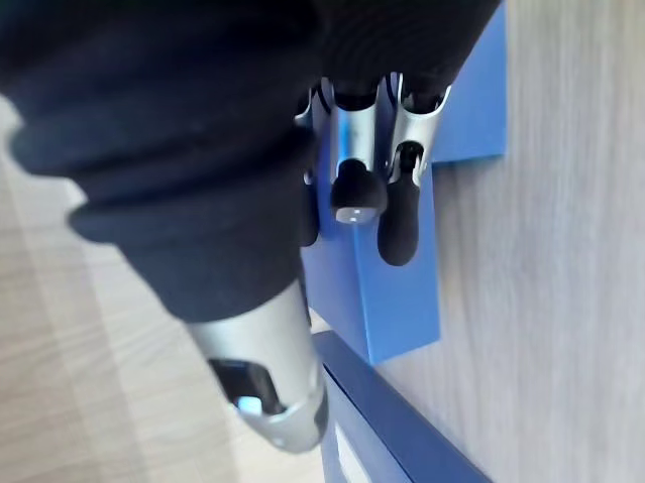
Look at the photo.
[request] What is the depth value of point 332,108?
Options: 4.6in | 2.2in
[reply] 4.6in
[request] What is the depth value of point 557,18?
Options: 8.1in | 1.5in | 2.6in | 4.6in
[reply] 4.6in
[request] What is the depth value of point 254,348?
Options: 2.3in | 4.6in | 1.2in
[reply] 2.3in
